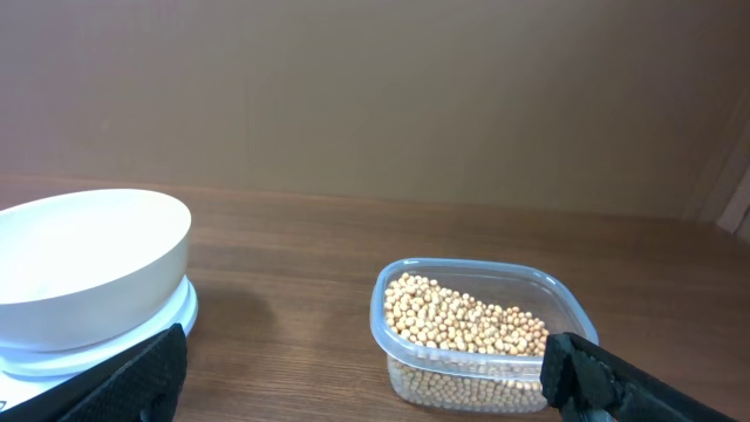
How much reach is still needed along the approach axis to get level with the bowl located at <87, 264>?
23.1 centimetres

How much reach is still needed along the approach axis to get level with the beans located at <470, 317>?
17.6 centimetres

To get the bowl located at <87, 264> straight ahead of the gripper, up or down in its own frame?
down

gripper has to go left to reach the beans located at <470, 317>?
no

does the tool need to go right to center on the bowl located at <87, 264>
no

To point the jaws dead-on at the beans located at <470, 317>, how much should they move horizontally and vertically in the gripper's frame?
right by 8.1 centimetres and down by 13.8 centimetres

